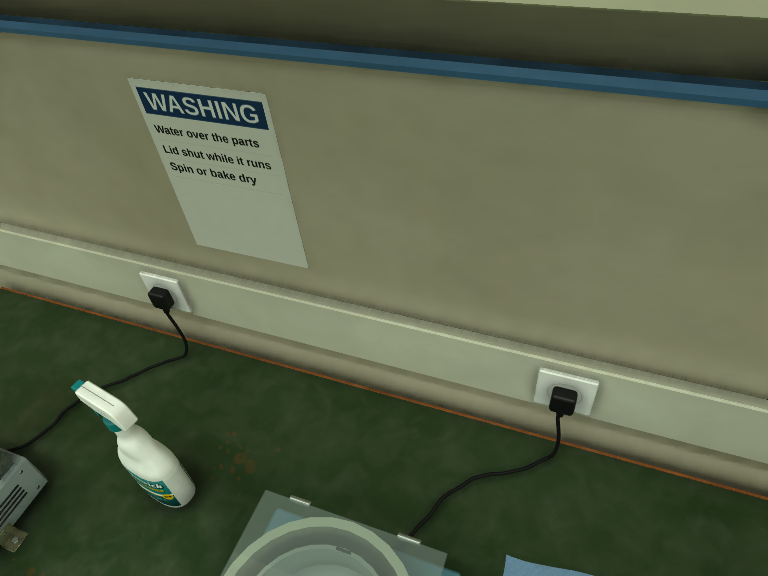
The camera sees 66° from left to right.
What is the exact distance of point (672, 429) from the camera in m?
0.857

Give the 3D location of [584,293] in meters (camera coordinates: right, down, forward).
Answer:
(0.259, 0.007, 0.761)

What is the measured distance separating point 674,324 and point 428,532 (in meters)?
0.474

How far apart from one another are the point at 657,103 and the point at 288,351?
789 millimetres

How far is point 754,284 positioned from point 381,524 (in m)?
0.620

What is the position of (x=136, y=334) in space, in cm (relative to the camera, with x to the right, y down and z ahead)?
(-52.1, 9.8, 124.2)

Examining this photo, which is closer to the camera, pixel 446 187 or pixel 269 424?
pixel 446 187

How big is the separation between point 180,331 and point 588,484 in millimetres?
782

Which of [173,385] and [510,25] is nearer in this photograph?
[510,25]

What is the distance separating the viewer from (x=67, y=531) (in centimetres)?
95.7

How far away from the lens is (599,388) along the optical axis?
85.0 cm

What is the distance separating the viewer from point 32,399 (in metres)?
1.147

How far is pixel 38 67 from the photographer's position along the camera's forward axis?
2.719ft

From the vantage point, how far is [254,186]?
2.758ft

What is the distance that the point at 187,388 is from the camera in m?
1.134

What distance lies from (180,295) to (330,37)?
610 millimetres

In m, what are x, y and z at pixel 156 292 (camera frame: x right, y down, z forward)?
(-0.410, 0.008, 1.065)

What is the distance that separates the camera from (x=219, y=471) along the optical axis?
3.309ft

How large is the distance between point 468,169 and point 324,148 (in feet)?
0.612

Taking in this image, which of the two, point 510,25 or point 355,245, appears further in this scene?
point 355,245

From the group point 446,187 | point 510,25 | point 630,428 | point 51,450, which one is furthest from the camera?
point 51,450

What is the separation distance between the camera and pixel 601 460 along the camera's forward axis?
96.6 cm

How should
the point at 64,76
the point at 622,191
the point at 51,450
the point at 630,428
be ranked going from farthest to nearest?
1. the point at 51,450
2. the point at 630,428
3. the point at 64,76
4. the point at 622,191
